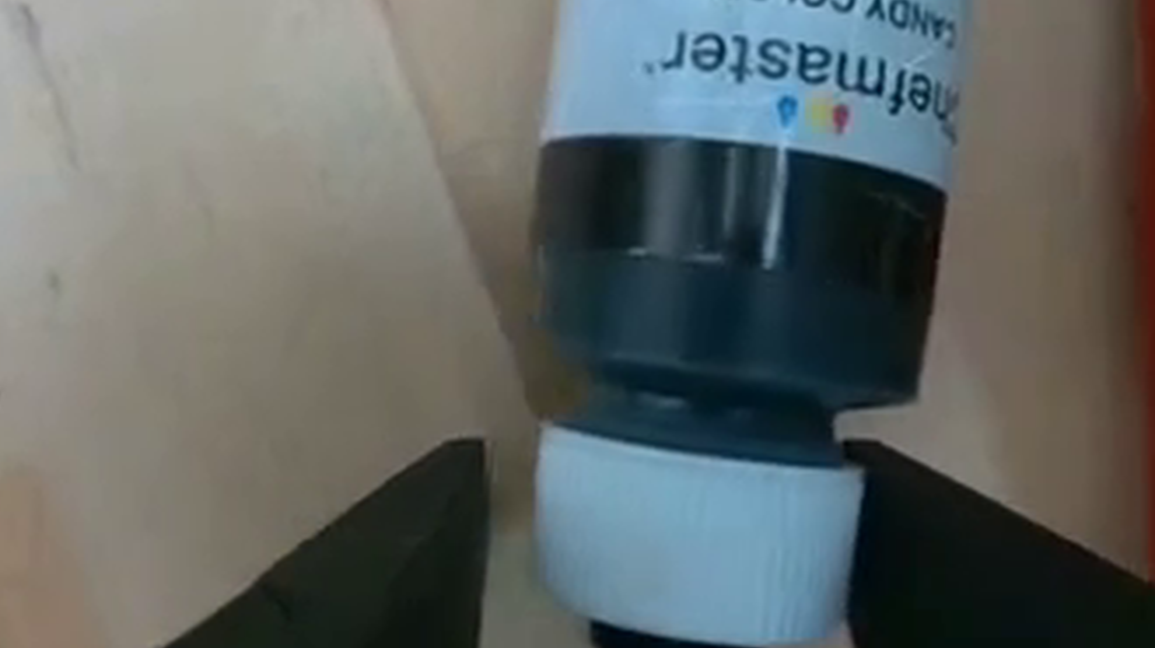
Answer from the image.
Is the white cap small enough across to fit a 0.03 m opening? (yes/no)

Yes.

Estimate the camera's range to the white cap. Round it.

Seen from the camera, the white cap lies at a depth of 0.09 m.

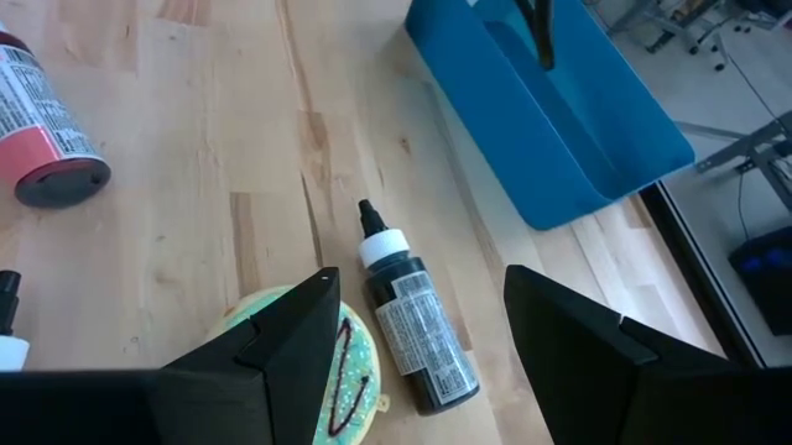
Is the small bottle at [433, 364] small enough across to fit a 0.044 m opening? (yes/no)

Yes.

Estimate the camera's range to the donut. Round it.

Seen from the camera, the donut lies at a depth of 0.17 m.

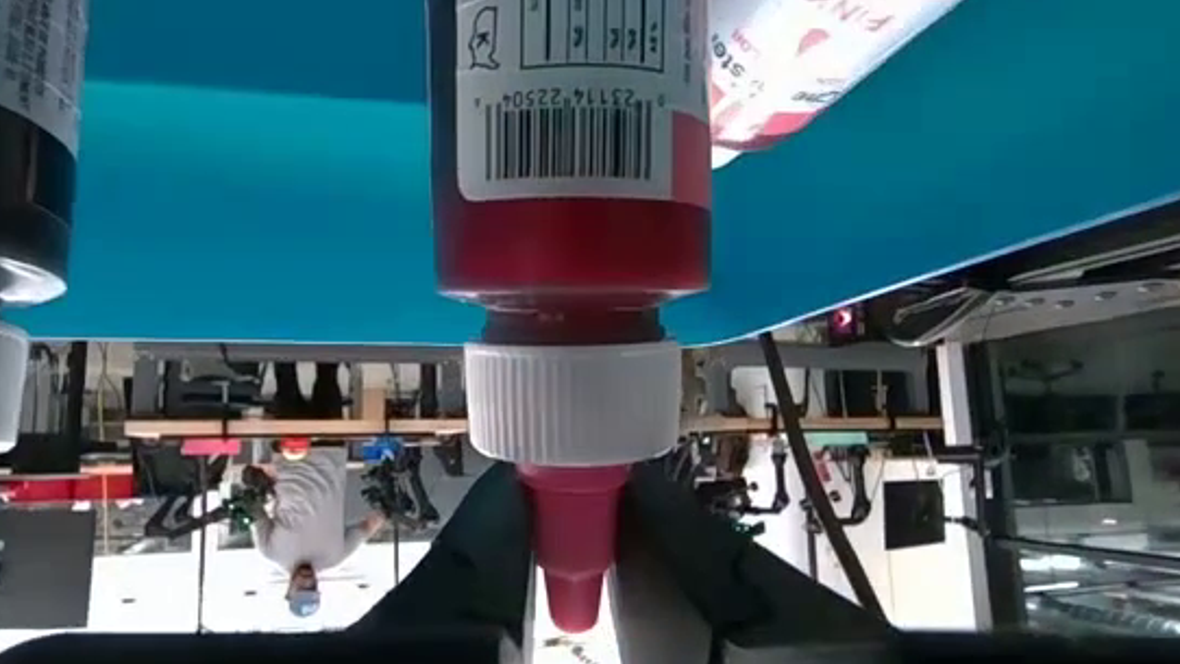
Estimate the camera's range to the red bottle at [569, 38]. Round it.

Seen from the camera, the red bottle at [569, 38] lies at a depth of 0.08 m.

